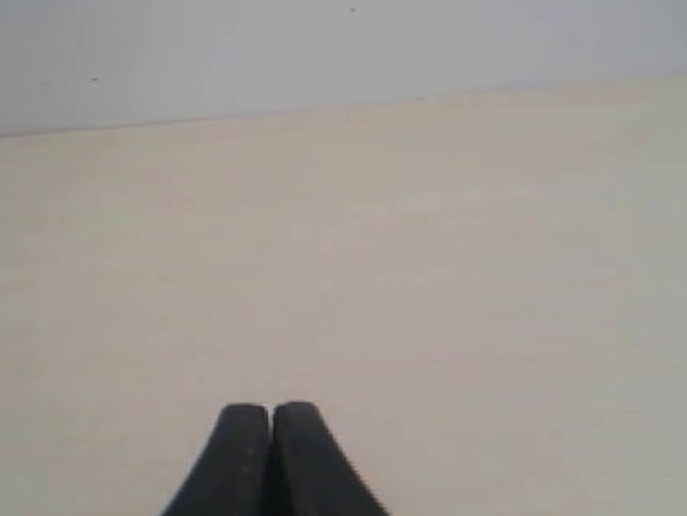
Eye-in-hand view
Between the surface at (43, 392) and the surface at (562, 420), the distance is 25.7cm.
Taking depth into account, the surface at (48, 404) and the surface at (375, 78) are 42.2cm apart.
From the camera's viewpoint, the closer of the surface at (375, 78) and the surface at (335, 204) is the surface at (335, 204).
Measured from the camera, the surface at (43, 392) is 42.4cm away.
